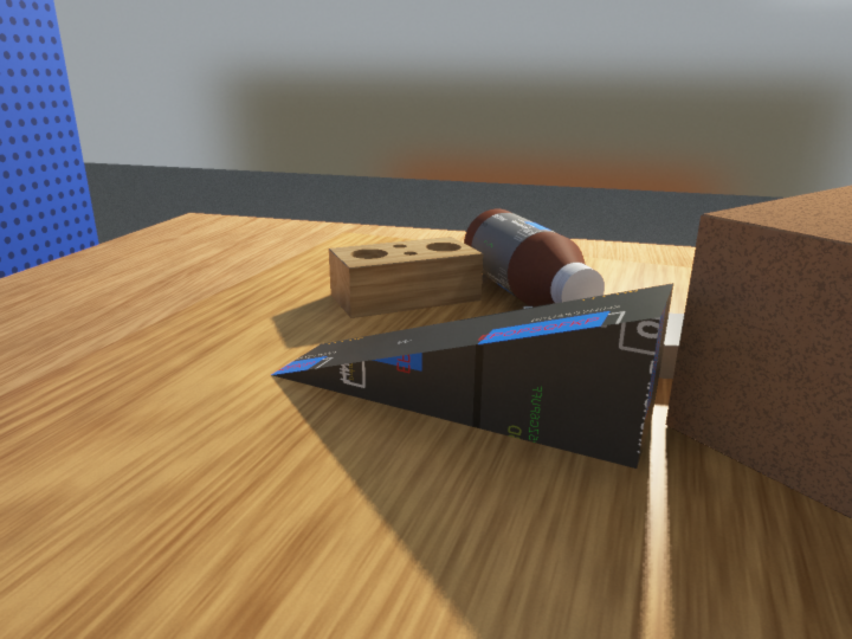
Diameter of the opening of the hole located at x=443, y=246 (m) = 0.025
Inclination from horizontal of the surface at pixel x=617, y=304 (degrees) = 20
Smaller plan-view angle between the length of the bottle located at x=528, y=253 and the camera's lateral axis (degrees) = 71
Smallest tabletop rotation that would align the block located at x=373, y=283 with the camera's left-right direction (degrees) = 23
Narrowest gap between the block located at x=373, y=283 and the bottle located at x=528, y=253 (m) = 0.009
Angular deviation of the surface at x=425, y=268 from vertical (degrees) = 0
